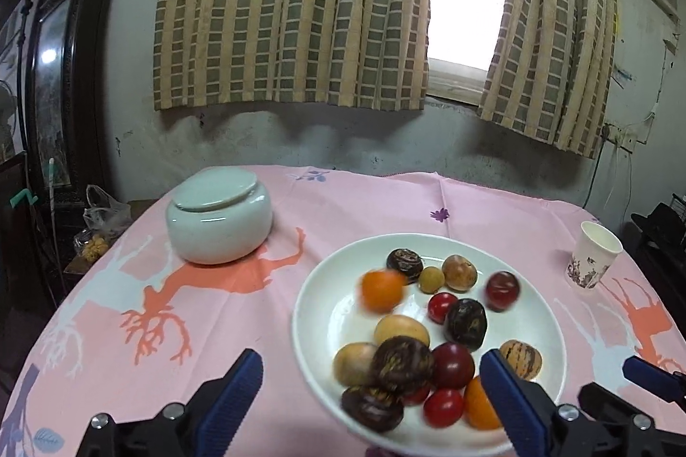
depth from camera for the blurred red plum
Tell me briefly.
28.4 cm or so.
Could you estimate how far the pale lidded ceramic jar is from the camera? Tell me briefly.
28.3 cm, roughly.
Is the blurred orange's width under 7 cm?
Yep
Please tell me the depth of the white plate as seen from the camera. Tell me briefly.
Somewhere near 25.5 cm.
Judging from the image, how far is the paper cup at column 592, row 261 from the blurred red plum at column 502, row 290? Tell me briefly.
Close to 16.2 cm.
